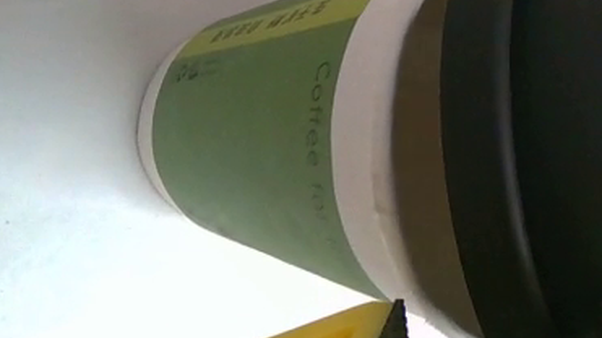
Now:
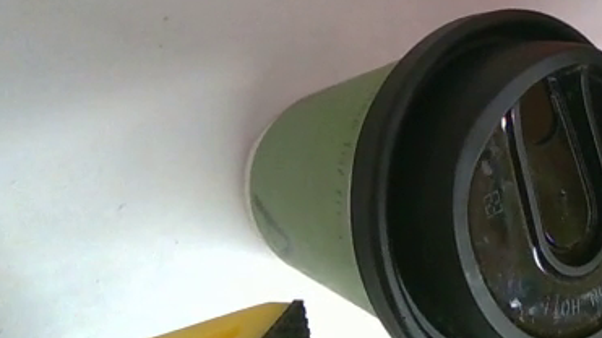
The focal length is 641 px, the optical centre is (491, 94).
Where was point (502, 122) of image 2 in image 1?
moved
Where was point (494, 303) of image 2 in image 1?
moved
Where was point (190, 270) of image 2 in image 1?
[20, 262]
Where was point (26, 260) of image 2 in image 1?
out of view
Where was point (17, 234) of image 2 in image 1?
out of view
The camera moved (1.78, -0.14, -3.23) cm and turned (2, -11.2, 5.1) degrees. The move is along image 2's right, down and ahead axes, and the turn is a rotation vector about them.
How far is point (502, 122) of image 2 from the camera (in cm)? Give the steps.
Same point in image 1: it moved, so can't triangulate
Estimated depth ~ 12.8 cm
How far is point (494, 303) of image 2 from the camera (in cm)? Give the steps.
Same point in image 1: it moved, so can't triangulate
Estimated depth ~ 12.2 cm
